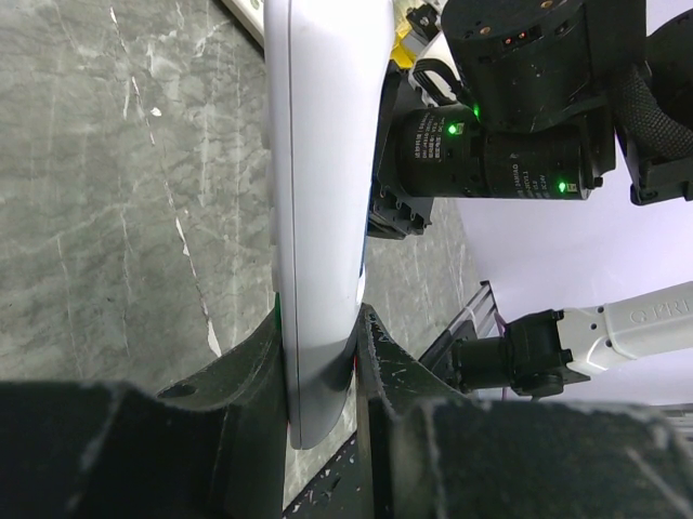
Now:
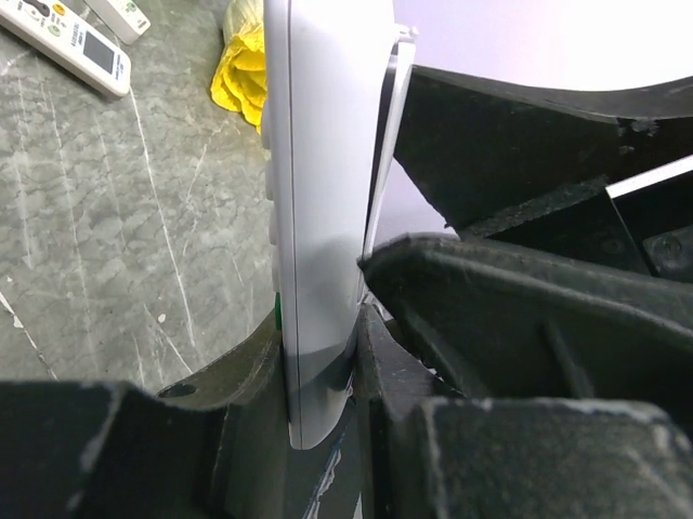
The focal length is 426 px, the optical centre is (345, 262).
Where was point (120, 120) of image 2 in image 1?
hidden
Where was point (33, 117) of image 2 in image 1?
[223, 76]
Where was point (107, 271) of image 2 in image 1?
[256, 225]
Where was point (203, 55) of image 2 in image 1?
hidden
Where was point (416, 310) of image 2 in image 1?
moved
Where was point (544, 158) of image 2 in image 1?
out of view
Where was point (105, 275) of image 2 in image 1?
[254, 227]
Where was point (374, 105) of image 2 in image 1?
moved
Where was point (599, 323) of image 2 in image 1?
out of view
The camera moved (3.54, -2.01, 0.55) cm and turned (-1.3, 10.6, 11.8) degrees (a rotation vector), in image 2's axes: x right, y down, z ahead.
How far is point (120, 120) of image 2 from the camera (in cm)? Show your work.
In image 1: hidden, so can't triangulate
Estimated depth ≈ 34.4 cm
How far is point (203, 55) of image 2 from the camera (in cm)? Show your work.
In image 1: hidden, so can't triangulate
Estimated depth ≈ 51.6 cm
